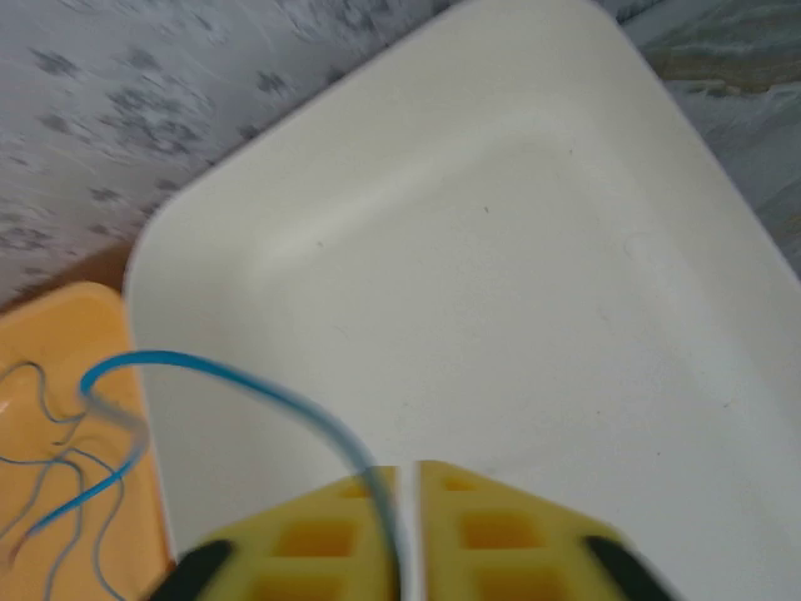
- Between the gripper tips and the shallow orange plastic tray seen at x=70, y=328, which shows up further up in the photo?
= the shallow orange plastic tray seen at x=70, y=328
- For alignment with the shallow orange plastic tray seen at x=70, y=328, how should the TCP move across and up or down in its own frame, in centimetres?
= left: 20.7, down: 7.2
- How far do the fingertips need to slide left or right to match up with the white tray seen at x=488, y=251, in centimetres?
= right: 4.5
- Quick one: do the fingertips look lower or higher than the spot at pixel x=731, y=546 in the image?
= higher
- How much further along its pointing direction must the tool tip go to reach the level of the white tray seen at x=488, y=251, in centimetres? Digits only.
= 17.5
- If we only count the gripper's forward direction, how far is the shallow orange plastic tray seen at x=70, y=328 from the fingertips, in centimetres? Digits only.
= 19.7
